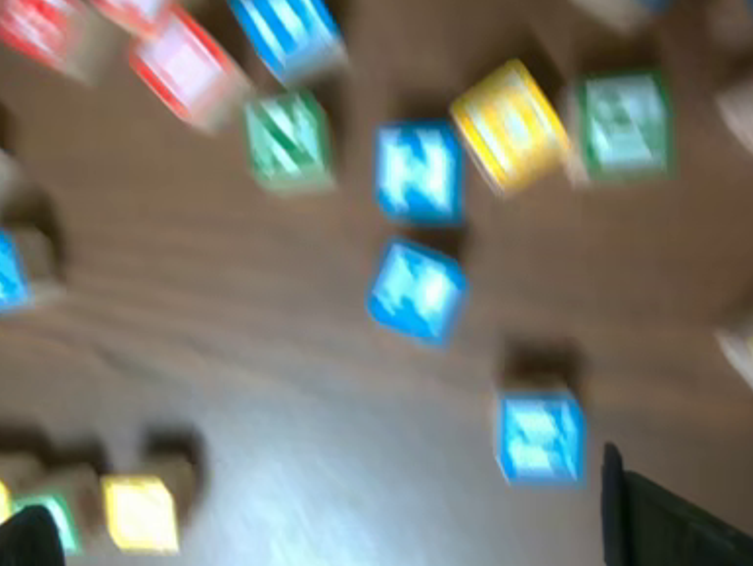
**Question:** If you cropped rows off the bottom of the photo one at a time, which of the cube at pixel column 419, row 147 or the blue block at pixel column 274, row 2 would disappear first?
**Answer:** the cube

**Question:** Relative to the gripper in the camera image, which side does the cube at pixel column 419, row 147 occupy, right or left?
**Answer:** right

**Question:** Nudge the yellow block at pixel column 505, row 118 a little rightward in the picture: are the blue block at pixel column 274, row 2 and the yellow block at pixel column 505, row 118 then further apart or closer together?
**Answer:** further apart

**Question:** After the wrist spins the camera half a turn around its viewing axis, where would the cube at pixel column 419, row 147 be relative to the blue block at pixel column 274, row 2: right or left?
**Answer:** left

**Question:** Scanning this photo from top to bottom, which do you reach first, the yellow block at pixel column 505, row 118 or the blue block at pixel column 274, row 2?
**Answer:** the blue block

